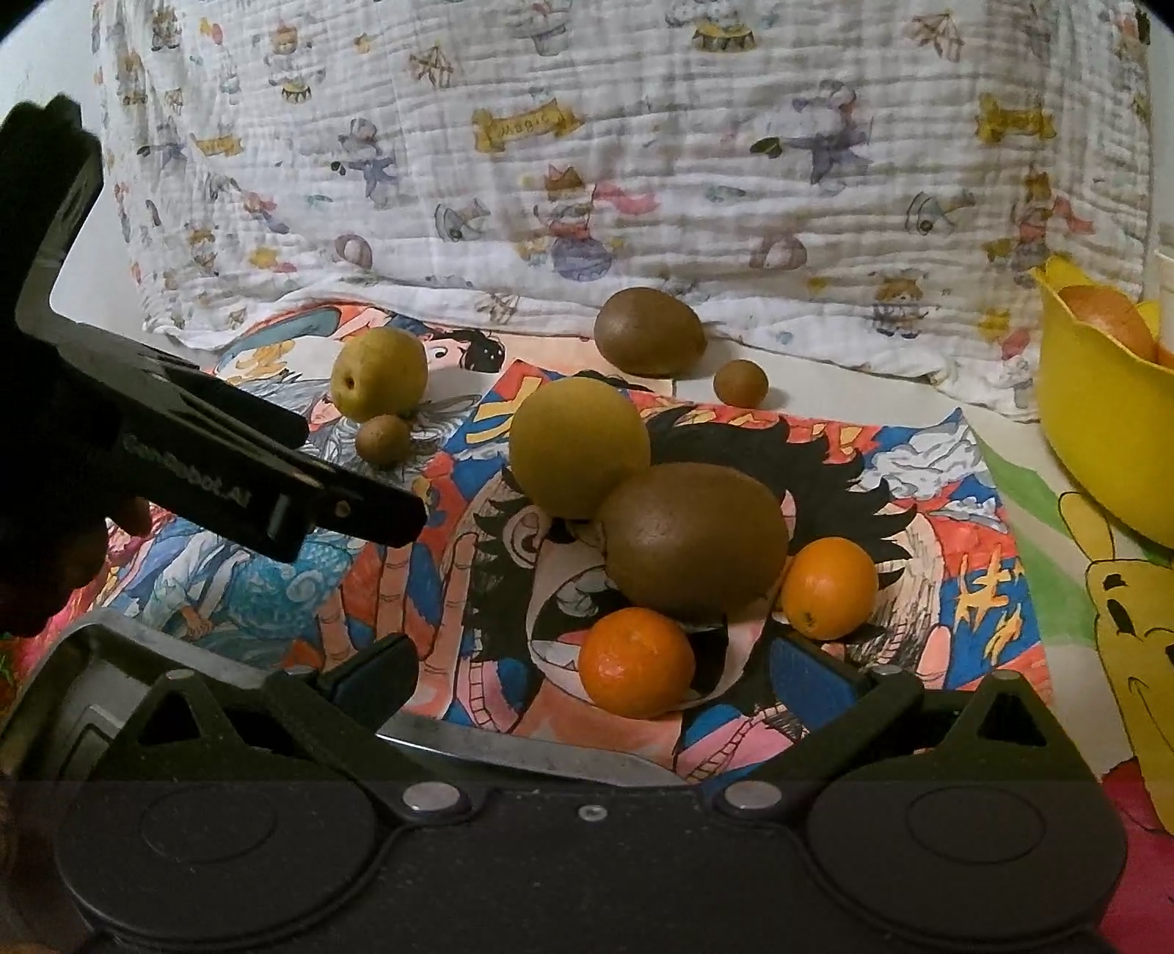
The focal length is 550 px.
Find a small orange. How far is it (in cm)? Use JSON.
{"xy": [637, 664], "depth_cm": 15.0}
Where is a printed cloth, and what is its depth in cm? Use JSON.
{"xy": [853, 180], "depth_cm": 25.6}
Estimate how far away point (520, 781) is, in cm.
13.7
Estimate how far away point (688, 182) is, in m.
0.289
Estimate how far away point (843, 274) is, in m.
0.302
